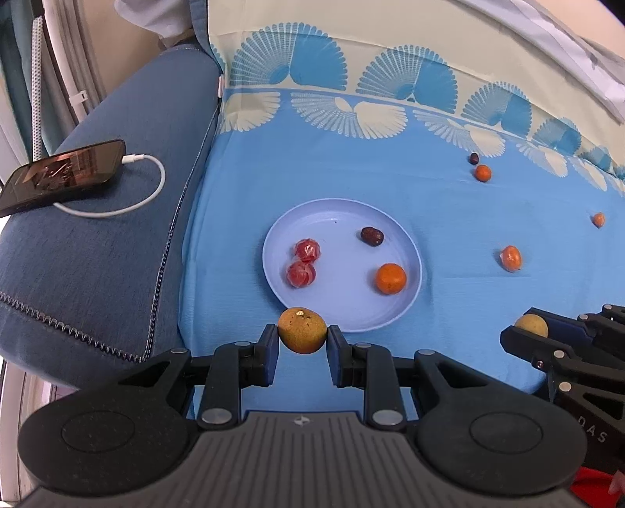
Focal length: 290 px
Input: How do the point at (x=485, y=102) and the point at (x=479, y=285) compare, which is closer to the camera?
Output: The point at (x=479, y=285)
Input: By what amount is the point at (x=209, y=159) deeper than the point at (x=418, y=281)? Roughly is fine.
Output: 0.13 metres
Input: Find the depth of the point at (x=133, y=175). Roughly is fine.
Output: 0.25 metres
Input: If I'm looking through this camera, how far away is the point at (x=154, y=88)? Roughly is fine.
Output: 0.36 metres
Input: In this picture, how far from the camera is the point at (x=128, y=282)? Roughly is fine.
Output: 0.23 metres
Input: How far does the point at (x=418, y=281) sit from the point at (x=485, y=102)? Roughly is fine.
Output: 0.63 metres
